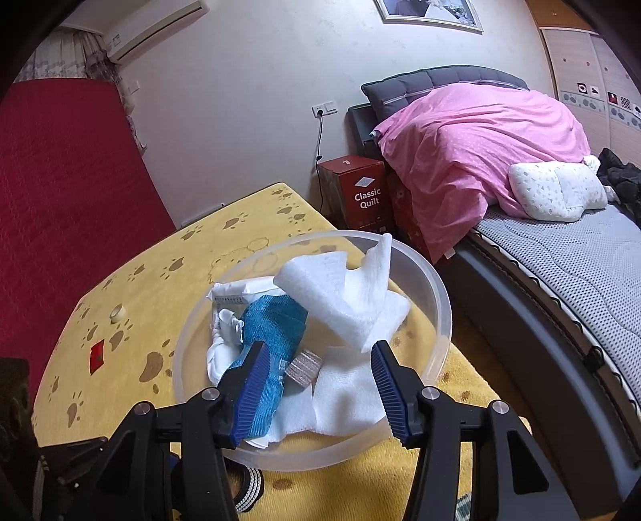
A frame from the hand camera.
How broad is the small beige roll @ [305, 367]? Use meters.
Something like 0.019 m.
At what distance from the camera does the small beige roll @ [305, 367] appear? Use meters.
Somewhere near 0.151 m.
